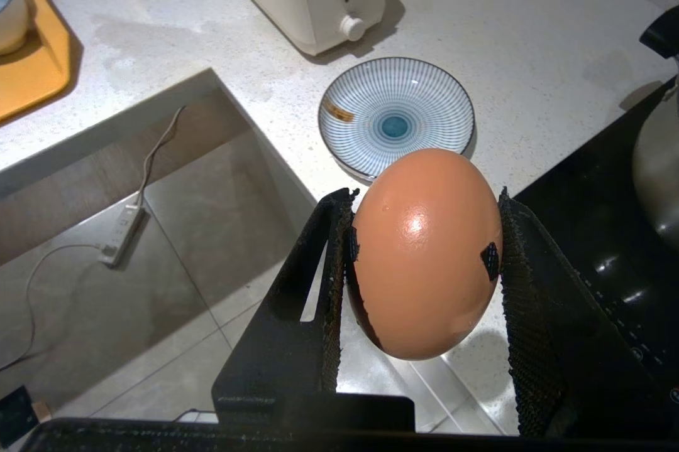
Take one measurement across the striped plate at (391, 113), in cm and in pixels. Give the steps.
Actual size ~ 17.7 cm
Endpoints: (322, 135), (464, 91)
Size in the image = sqrt((464 - 322)**2 + (135 - 91)**2) = 149 px
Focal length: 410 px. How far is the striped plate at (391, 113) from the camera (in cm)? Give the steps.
Depth = focal length * actual size / size in the image = 410 * 17.7 / 149 = 48.7 cm
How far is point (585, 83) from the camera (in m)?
0.536
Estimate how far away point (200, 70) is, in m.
0.540
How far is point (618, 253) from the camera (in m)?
0.431
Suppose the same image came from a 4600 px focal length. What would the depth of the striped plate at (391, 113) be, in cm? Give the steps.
Depth = focal length * actual size / size in the image = 4600 * 17.7 / 149 = 546.4 cm
